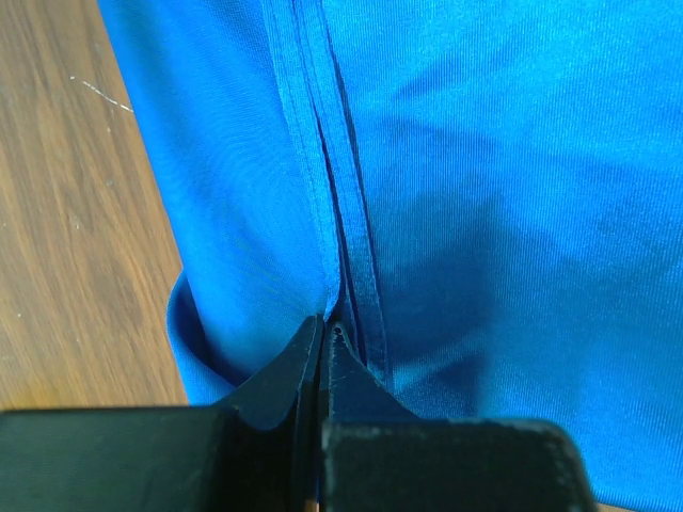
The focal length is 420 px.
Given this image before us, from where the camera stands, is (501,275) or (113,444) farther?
(501,275)

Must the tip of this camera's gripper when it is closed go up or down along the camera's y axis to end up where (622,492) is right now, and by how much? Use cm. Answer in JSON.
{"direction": "down", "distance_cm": 4.9}

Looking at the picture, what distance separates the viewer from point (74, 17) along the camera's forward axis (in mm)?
154

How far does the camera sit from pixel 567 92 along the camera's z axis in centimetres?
10.1

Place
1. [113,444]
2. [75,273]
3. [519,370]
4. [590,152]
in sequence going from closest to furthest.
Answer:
[113,444], [590,152], [519,370], [75,273]

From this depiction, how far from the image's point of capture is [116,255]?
190 mm

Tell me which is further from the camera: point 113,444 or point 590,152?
point 590,152

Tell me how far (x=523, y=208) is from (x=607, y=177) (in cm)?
2.1

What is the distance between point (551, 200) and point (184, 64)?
11.8cm

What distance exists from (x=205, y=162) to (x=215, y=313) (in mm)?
55

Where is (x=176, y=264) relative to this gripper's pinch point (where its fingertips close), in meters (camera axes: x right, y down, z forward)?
(-0.065, -0.022, 0.028)

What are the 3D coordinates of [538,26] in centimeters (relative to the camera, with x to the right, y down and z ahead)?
(4.5, -5.6, 9.8)

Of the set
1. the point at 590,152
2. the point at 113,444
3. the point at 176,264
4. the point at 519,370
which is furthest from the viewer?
the point at 176,264

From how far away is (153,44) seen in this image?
133 millimetres

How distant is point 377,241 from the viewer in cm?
13.2

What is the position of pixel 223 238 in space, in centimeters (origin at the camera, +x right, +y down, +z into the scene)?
(-4.4, -0.7, 14.7)

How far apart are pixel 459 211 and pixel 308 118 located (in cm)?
5.3

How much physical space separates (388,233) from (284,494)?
3.37 inches

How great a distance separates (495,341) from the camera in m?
0.13

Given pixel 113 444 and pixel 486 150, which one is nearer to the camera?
pixel 113 444

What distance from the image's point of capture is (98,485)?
3.0 cm

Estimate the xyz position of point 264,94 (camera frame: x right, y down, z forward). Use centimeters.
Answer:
(-2.6, -5.1, 12.8)

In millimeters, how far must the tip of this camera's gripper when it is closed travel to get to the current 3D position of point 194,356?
53

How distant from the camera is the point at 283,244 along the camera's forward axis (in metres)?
0.14

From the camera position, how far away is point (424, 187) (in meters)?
0.12

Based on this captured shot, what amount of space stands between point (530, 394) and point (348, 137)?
3.82 inches

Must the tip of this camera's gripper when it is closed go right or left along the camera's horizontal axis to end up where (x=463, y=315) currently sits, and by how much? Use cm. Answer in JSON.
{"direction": "right", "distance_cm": 4.4}
